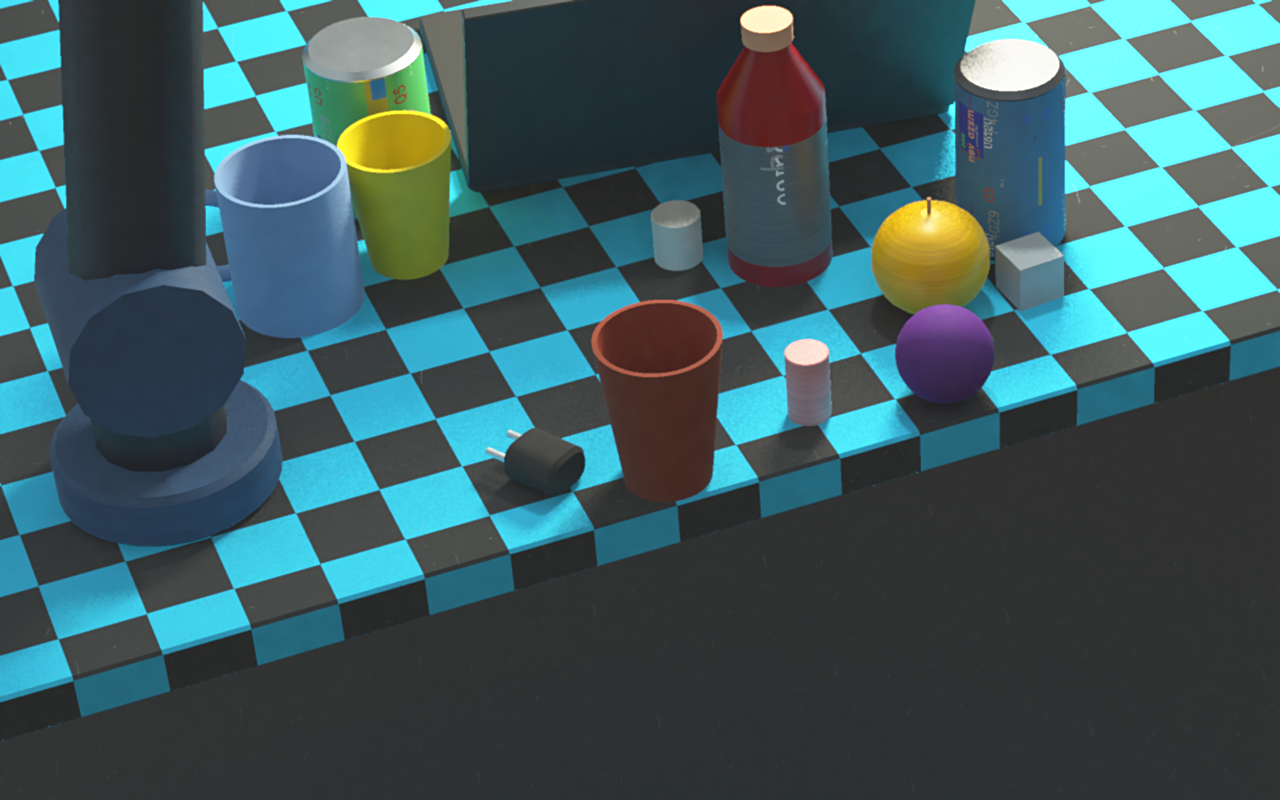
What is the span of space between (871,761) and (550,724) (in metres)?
0.287

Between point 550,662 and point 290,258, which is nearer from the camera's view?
point 290,258

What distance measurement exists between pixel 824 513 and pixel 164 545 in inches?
54.96

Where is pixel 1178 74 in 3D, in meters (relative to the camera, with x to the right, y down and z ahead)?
(0.351, -0.212, 2.254)

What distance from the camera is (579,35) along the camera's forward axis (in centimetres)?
206.0

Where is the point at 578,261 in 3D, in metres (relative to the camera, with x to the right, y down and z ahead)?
(-0.038, -0.085, 2.131)

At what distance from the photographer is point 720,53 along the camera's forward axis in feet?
6.932

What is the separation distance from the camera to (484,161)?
2168mm

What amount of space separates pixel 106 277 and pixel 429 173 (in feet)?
0.929

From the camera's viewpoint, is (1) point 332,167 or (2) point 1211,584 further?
(2) point 1211,584

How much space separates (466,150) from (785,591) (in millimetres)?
1088

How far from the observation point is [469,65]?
206.4 centimetres

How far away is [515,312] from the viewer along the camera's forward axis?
6.864 ft

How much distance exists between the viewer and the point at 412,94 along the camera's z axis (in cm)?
214.0

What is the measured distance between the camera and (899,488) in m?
3.280

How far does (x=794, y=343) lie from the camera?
6.469 ft

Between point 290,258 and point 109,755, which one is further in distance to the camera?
point 109,755
